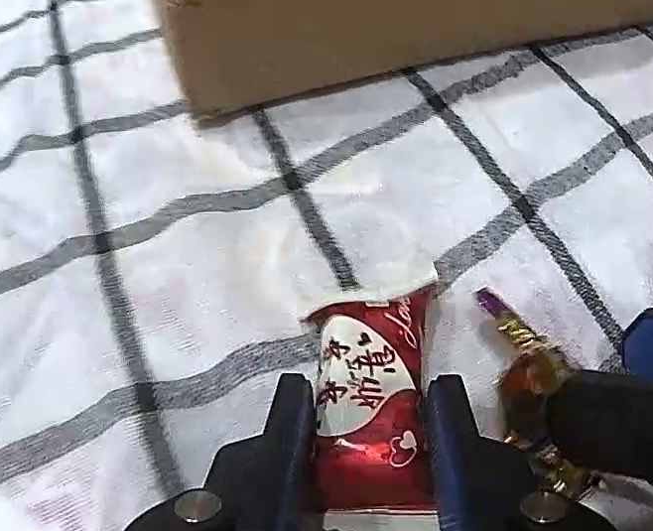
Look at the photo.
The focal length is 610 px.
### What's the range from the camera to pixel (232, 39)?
17.1 cm.

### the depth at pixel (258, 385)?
14.1 cm.

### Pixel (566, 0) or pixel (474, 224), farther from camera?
Pixel (566, 0).

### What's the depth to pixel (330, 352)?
12.8 cm.

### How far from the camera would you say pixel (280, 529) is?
7.9 cm.

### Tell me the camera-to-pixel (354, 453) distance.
11.1 cm.

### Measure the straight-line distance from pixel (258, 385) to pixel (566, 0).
17.8 cm.

